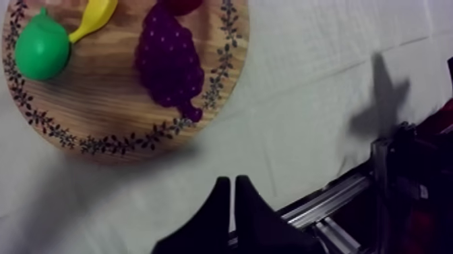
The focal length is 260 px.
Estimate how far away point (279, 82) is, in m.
0.341
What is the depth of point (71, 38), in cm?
24.8
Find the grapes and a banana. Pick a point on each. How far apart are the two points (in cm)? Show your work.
Grapes: pixel (169, 61), depth ≈ 25.4 cm
Banana: pixel (95, 16), depth ≈ 24.3 cm
Offset across the image ≈ 10.4 cm
Depth offset = 25.4 − 24.3 = 1.1 cm
Distance = √(offset across the image² + depth offset²) = √(10.4² + 1.1²) = 10.5 cm
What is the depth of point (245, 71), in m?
0.327
